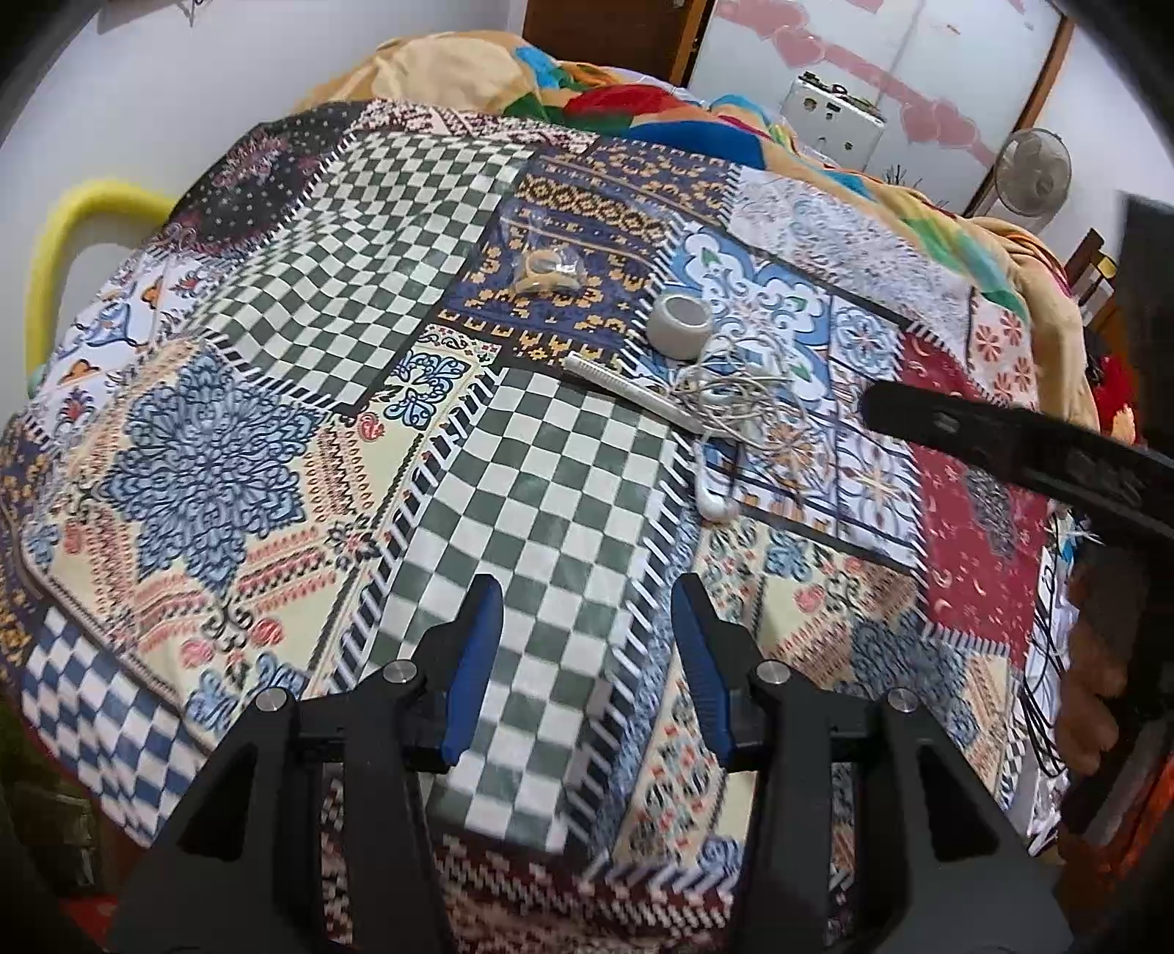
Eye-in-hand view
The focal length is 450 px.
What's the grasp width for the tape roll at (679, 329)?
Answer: 35 mm
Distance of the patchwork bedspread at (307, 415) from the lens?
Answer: 197 mm
